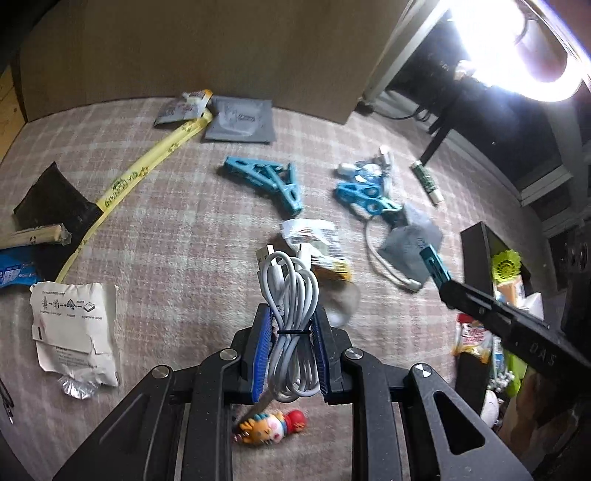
Let me know whether pixel <171, 325> is farther from the camera than 6 cm. Reply YES or NO.
YES
What's the depth of pixel <418, 226> in this frame?
about 20 cm
Checking: how far is pixel <461, 329> from my camera right now?
about 21 cm
Camera-to-pixel <330, 235> range?
about 18 cm
